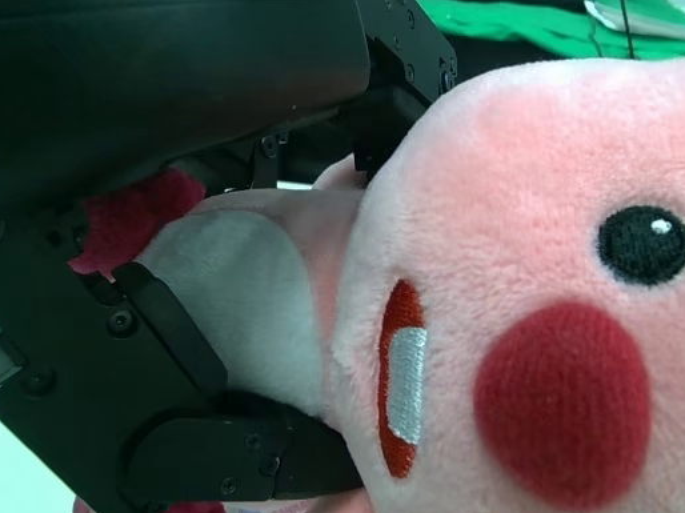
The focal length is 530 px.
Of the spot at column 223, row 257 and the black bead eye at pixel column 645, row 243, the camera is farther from the spot at column 223, row 257.
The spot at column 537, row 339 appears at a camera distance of 6 cm.
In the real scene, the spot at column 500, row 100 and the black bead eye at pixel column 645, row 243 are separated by 3 cm, point to point.
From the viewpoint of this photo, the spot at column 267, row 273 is 9 cm away.
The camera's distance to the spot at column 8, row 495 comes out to 21 cm.
